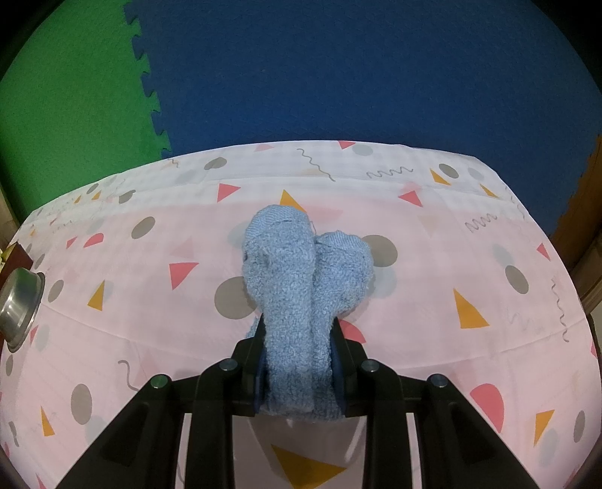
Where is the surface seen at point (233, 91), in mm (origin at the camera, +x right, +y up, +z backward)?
(-88, 233, -250)

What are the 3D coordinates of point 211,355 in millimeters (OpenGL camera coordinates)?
(-49, -55, -118)

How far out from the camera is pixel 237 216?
0.646 feet

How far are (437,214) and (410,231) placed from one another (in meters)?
0.048

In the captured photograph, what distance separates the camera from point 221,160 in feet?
0.885

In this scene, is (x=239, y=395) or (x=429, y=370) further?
(x=429, y=370)

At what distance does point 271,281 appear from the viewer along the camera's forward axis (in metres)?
0.102

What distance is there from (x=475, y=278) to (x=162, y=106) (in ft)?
1.469

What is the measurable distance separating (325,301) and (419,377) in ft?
0.229

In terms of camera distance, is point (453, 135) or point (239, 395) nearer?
point (239, 395)

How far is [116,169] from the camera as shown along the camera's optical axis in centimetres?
31.8

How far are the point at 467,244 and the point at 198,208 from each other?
25.5 cm

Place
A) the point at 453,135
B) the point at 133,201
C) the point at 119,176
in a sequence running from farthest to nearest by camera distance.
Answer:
the point at 119,176
the point at 453,135
the point at 133,201

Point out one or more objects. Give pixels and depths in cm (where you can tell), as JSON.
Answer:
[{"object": "folded blue towel", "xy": [301, 278], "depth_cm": 9.9}, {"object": "steel bowl", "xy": [19, 305]}]

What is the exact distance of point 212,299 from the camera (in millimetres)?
143

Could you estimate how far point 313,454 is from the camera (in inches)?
3.22

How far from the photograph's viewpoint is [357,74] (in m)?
0.226

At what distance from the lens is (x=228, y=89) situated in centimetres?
24.7
